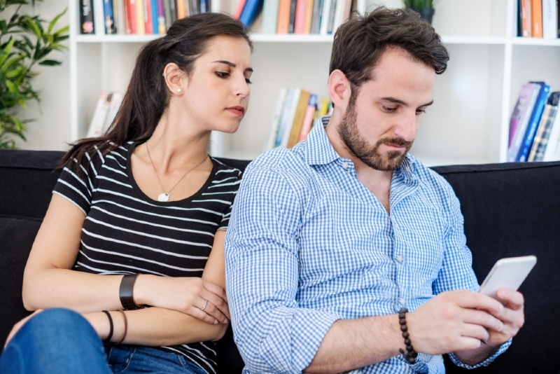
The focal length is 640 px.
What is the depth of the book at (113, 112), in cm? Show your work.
Endpoints: (116, 92), (104, 133)
Actual span ≈ 16.5 cm
Span in the image = √((116 − 104)² + (133 − 92)²) = 43 px
Distance from the camera = focal length × actual span ÷ span in the image = 640 × 16.5 ÷ 43 = 245.6 cm
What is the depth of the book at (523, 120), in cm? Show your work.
Endpoints: (534, 83), (507, 161)
Actual span ≈ 29.5 cm
Span in the image = √((534 − 507)² + (161 − 83)²) = 83 px
Distance from the camera = focal length × actual span ÷ span in the image = 640 × 29.5 ÷ 83 = 227.5 cm
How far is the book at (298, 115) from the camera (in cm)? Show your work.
Endpoints: (306, 90), (291, 147)
Actual span ≈ 22.1 cm
Span in the image = √((306 − 291)² + (147 − 90)²) = 59 px
Distance from the camera = focal length × actual span ÷ span in the image = 640 × 22.1 ÷ 59 = 239.7 cm
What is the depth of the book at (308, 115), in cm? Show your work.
Endpoints: (315, 94), (302, 140)
Actual span ≈ 17.9 cm
Span in the image = √((315 − 302)² + (140 − 94)²) = 48 px
Distance from the camera = focal length × actual span ÷ span in the image = 640 × 17.9 ÷ 48 = 238.7 cm
